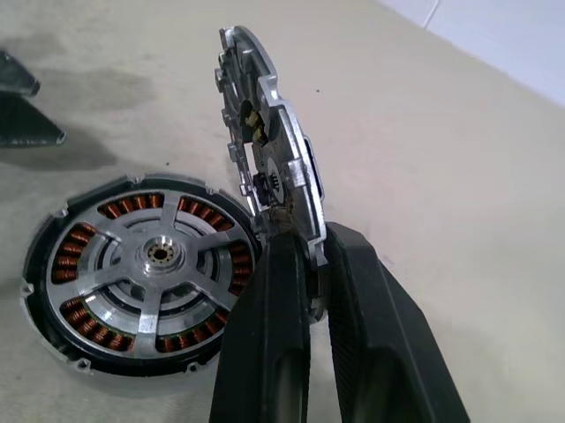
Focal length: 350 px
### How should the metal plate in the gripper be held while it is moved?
Firmly by its rim, without bending it.

### Estimate the distance that separates the point at [269, 150] and the spot at pixel [410, 317]. Report lengths in mm. Return JSON.
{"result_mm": 59}

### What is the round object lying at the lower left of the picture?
It is a motor part with copper coils around a spoked metal frame.

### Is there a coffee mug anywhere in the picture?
No, there is no coffee mug in view.

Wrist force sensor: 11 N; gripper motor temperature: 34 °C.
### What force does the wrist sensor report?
11 N

